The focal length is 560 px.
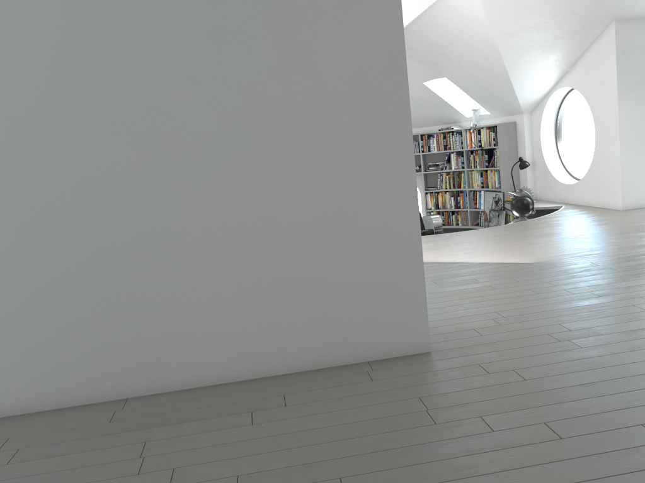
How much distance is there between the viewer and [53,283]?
2.82 metres

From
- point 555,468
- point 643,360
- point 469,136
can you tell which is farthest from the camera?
point 469,136

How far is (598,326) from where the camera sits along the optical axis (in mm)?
3248

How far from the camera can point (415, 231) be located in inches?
120

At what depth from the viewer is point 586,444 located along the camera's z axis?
2059 millimetres

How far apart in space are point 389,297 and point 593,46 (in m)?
6.28

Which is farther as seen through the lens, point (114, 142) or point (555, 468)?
point (114, 142)

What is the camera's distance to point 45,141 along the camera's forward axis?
2741mm

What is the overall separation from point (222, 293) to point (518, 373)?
1.54 m

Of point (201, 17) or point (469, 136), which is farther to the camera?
point (469, 136)

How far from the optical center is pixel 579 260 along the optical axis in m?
4.91

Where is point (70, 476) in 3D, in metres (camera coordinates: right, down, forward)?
(-1.00, 1.00, 2.22)

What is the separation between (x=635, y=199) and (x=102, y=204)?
23.0ft

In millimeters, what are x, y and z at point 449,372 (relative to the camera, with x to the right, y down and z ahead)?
(642, 749, 2825)

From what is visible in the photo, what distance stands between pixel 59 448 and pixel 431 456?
1.62 m

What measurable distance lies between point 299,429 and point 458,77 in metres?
7.94

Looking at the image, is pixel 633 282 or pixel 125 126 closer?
pixel 125 126

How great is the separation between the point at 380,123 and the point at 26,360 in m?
2.19

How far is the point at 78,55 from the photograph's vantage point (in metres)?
2.72

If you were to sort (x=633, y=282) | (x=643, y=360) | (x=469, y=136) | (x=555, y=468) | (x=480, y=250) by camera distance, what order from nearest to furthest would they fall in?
1. (x=555, y=468)
2. (x=643, y=360)
3. (x=633, y=282)
4. (x=480, y=250)
5. (x=469, y=136)

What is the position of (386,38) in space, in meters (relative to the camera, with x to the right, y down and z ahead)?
(0.33, -0.97, 2.90)

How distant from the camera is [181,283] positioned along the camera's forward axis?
2906 mm

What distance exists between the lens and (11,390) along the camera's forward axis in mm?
2852
